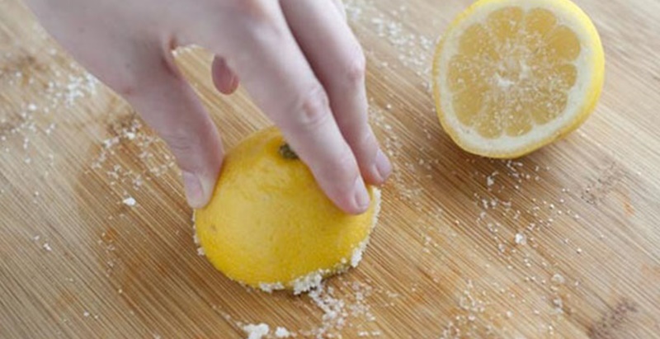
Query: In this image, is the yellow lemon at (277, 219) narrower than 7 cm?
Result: yes
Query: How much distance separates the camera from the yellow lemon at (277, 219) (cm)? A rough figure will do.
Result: 42 cm
